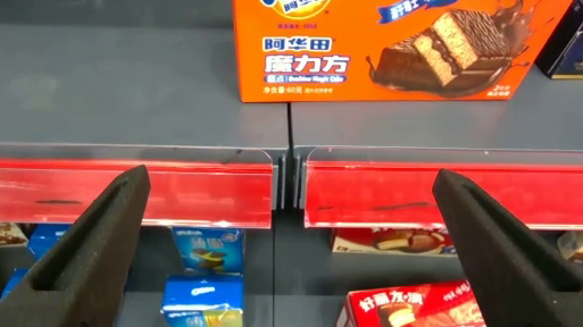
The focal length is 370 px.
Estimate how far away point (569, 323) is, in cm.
6.9
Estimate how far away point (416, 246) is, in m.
0.60
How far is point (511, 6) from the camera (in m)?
0.19
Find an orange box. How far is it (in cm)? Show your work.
Pixel: (383, 43)
Opposite edges: (235, 44), (544, 44)
Size in pixels = 544 - 235 = 309 px
Physical size ≈ 17.5 cm
Depth = focal length · physical size / size in pixels = 370 · 17.5 / 309 = 21.0 cm
